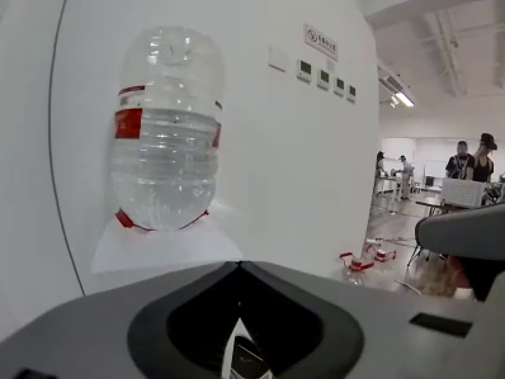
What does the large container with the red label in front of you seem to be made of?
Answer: It seems to be made of clear plastic.
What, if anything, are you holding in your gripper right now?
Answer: I don't appear to be holding anything.
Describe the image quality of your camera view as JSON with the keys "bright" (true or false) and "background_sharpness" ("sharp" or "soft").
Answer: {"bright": true, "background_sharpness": "soft"}
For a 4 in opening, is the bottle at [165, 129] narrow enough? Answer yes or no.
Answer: No
